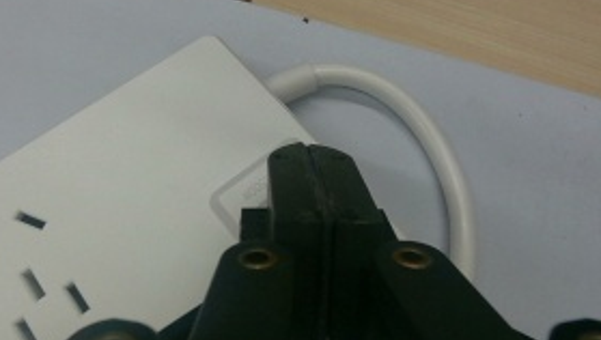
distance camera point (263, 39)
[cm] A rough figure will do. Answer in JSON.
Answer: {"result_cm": 17}
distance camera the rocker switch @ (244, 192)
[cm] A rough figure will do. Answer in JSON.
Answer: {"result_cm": 12}
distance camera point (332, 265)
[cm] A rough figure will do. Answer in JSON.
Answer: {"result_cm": 8}
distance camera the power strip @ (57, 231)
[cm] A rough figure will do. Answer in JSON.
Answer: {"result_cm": 11}
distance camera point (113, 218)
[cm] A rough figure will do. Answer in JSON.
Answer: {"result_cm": 11}
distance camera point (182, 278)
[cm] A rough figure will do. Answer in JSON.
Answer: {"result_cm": 11}
